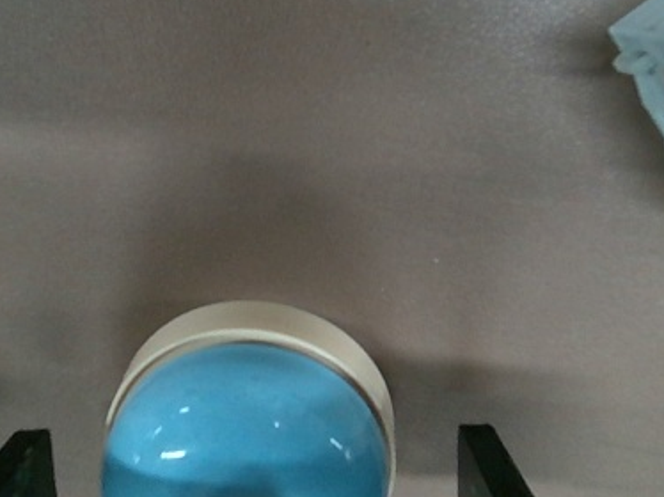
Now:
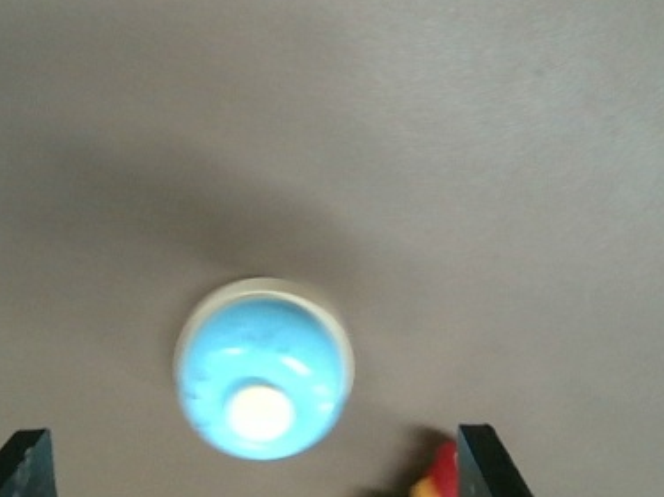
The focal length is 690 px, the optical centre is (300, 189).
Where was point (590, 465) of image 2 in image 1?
[23, 289]
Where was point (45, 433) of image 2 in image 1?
on the gripper
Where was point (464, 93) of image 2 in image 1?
out of view
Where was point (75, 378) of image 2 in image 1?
out of view
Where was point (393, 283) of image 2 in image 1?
out of view
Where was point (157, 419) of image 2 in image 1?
out of view
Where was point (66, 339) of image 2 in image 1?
out of view
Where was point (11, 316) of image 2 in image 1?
out of view
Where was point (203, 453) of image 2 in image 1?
out of view
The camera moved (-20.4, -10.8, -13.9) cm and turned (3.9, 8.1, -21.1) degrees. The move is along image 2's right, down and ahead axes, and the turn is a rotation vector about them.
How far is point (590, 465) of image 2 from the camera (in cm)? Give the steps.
Match in image 1: (23, 289)
Lens distortion: small
With the camera's turn undone = (23, 289) rotated by (-3.9, -8.1, 21.1) degrees = (-127, 211)
Disparity in x = -127 - 590 = -717 px
Pixels from centre = -127 - 300 = -427 px
Depth = (focal length * move right - pixels from centre * move ahead) / disparity = (690 * (-20.4) - (-427) * (-13.9)) / (-717) = (-14076 - 5935.3) / (-717) = -20011.3 / (-717) = 27.9 cm
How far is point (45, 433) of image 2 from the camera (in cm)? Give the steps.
Match in image 1: it moves with the camera, so can't triangulate
Depth ≈ 14.6 cm
